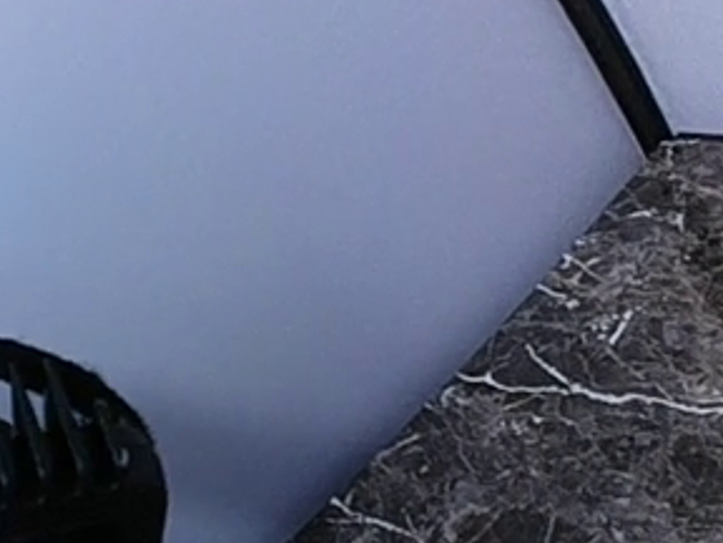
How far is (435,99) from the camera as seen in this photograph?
794 mm

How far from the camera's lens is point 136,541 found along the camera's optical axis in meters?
0.121

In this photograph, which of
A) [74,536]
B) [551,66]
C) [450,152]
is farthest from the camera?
[551,66]

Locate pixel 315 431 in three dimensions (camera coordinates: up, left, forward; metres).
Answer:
(-0.144, 0.041, 0.770)

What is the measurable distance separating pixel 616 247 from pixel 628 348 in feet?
0.468

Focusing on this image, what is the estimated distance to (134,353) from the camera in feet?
2.243

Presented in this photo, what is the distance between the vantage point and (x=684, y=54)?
32.03 inches

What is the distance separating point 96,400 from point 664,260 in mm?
688

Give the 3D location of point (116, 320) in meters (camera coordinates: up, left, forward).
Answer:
(-0.039, 0.197, 0.674)

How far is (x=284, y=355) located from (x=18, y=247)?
0.248 metres

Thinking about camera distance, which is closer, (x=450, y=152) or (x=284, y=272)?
(x=284, y=272)

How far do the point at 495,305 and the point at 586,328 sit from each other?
0.444 ft

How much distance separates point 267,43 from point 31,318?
30.0cm

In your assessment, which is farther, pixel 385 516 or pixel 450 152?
pixel 450 152

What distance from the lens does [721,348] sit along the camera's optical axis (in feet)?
2.010

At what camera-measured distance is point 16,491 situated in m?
0.106

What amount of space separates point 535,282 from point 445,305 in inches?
4.42

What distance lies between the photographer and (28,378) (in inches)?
4.71

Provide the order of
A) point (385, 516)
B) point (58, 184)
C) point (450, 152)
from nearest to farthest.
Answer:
point (58, 184)
point (385, 516)
point (450, 152)

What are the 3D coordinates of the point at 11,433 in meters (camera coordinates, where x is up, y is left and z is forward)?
(-0.022, 0.048, 0.110)

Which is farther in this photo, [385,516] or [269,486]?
[269,486]

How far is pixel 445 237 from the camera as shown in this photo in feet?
2.666

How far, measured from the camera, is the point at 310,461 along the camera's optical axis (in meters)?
0.771
